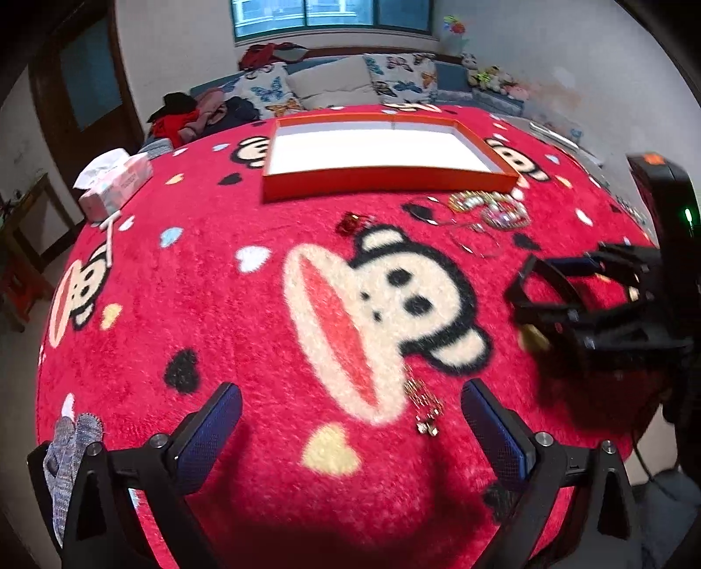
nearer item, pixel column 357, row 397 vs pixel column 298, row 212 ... Pixel column 357, row 397
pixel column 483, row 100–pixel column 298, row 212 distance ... 244 cm
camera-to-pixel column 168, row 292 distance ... 19 cm
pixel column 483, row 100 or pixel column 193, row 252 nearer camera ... Pixel column 193, row 252
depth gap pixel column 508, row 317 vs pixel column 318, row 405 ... 3 cm
